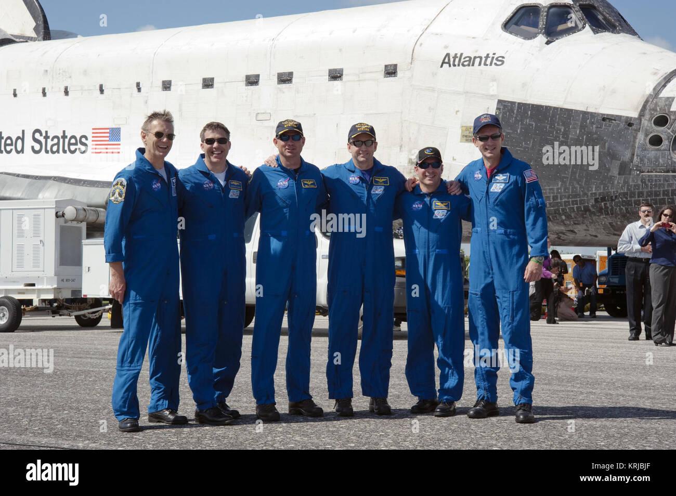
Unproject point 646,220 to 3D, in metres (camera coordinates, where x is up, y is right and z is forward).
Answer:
(0.41, 4.56, 10.48)

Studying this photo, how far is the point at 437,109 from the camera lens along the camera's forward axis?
1227 cm

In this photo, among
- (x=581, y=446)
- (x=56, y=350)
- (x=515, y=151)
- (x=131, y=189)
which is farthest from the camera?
(x=515, y=151)

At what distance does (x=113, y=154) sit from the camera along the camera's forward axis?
15.9 meters

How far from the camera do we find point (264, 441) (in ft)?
13.2

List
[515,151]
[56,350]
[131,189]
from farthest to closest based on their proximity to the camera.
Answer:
[515,151] → [56,350] → [131,189]

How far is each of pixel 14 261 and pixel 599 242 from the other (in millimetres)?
10488

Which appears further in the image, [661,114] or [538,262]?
[661,114]

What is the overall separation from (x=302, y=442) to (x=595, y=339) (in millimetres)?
8559

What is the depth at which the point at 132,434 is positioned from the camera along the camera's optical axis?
4254mm

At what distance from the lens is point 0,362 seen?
320 inches

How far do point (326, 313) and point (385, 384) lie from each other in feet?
35.5

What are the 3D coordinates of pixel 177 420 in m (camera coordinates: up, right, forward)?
(-1.12, -1.05, 4.62)

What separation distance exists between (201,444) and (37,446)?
2.80ft

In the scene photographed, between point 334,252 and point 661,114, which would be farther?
point 661,114

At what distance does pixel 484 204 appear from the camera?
506cm

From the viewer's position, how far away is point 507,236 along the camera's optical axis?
496 centimetres

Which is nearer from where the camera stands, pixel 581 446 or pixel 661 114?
pixel 581 446

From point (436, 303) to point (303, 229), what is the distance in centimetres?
110

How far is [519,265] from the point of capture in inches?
193

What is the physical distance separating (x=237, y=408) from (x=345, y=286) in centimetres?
122

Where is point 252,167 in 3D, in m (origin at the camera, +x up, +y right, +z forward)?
(1.62, -1.73, 14.30)
